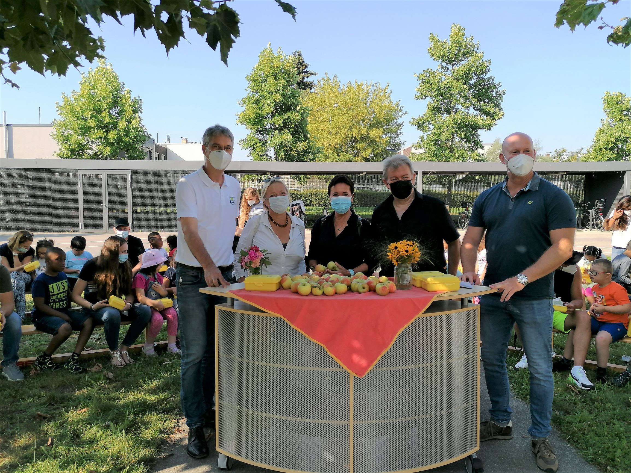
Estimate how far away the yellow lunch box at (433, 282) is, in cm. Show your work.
Edge pixels: (412, 282), (460, 281)
True size ≈ 31.9 cm
Size in pixels = sqrt((460 - 412)^2 + (282 - 281)^2) = 48 px
Focal length ≈ 470 px
Distance from the camera = focal length * true size / size in pixels = 470 * 31.9 / 48 = 312.4 cm
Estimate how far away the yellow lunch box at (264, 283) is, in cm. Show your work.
Edge pixels: (243, 282), (280, 283)
True size ≈ 25.0 cm
Size in pixels = sqrt((280 - 243)^2 + (283 - 282)^2) = 37 px
Distance from the camera = focal length * true size / size in pixels = 470 * 25.0 / 37 = 317.6 cm
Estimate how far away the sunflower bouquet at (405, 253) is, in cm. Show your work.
Edge pixels: (386, 254), (421, 254)
True size ≈ 23.4 cm
Size in pixels = 421 - 386 = 35 px
Distance from the camera = focal length * true size / size in pixels = 470 * 23.4 / 35 = 314.2 cm
